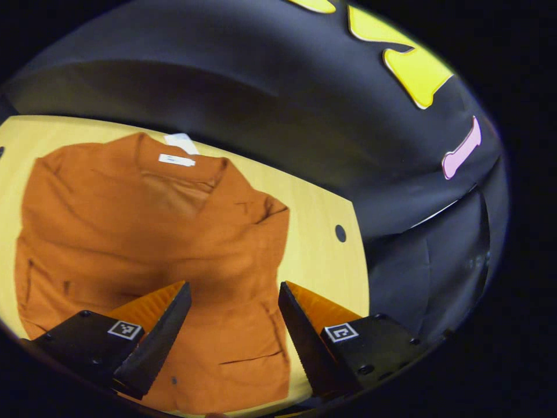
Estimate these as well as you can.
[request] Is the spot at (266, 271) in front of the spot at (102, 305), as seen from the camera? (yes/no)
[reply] no
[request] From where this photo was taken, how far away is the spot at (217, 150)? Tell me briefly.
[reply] About 32.1 cm.
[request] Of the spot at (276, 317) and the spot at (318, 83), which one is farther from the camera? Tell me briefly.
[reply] The spot at (276, 317) is farther.
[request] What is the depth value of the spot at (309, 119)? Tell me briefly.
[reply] 25.8 cm, roughly.
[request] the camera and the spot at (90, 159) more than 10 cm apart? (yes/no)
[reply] yes
